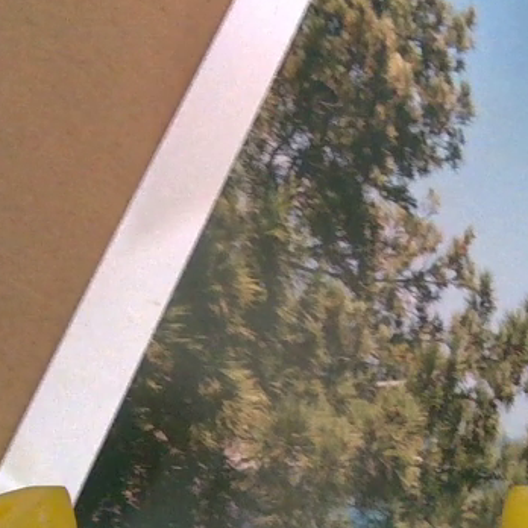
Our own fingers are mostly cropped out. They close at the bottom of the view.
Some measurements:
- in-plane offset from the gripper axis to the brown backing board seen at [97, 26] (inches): left 1.6 / up 2.7
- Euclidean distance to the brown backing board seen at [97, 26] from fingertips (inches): 4.1
